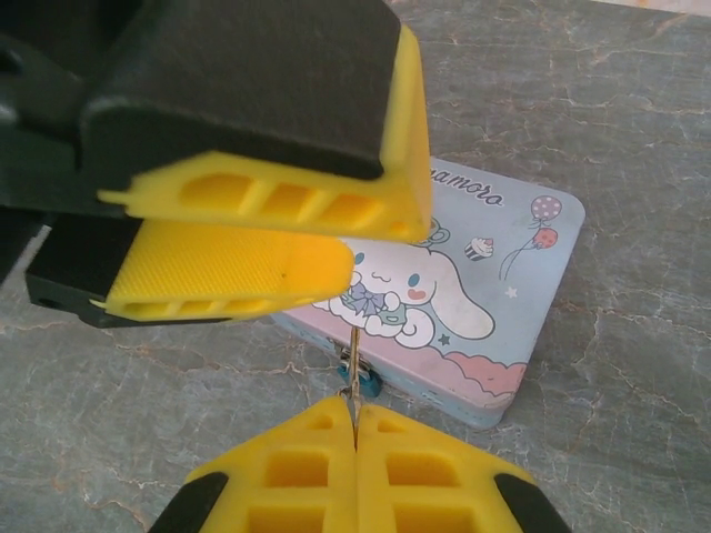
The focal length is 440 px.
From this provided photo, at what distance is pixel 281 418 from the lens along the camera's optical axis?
11.27 inches

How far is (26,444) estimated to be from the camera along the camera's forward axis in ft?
1.04

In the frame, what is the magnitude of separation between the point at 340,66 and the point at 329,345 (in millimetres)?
243

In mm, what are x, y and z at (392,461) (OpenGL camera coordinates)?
(5, -32, -71)

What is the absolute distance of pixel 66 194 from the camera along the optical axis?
0.05m

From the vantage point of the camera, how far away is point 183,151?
0.05m

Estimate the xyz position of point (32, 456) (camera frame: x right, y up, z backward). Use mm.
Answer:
(-235, -140, -310)

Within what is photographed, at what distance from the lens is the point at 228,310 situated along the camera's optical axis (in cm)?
11.5

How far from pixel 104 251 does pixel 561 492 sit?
250 millimetres

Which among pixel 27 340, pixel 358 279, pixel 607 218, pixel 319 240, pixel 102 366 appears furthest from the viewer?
pixel 27 340

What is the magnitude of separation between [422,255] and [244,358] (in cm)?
15.8

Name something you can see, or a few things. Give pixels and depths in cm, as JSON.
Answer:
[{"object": "cartoon tin", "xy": [489, 289], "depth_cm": 22.1}, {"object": "teal padlock", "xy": [368, 384], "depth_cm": 26.4}]

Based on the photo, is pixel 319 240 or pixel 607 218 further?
pixel 607 218

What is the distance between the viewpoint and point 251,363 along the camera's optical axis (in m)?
0.31

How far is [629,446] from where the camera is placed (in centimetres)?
23.7

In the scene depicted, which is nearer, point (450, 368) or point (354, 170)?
point (354, 170)

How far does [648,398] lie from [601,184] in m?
0.16

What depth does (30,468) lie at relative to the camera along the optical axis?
306mm
